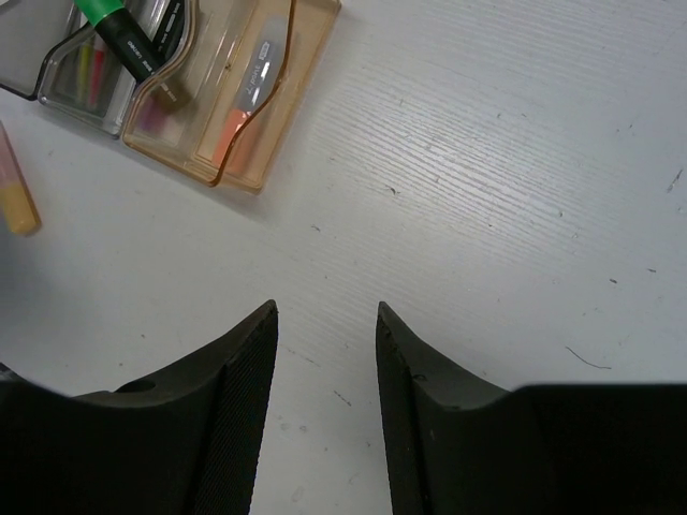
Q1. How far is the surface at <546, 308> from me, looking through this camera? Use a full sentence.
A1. The z-distance from the camera to the surface at <546, 308> is 10.6 inches.

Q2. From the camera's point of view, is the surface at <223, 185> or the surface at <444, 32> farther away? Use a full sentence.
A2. Of the surface at <444, 32> and the surface at <223, 185>, the one farther from the camera is the surface at <223, 185>.

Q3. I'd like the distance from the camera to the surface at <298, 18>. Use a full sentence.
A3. Measured from the camera, the surface at <298, 18> is 12.2 inches away.

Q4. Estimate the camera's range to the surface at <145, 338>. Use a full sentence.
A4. The distance between the lens and the surface at <145, 338> is 13.9 inches.

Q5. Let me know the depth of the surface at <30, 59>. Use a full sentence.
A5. Along the camera's viewing axis, the surface at <30, 59> is 14.0 inches out.

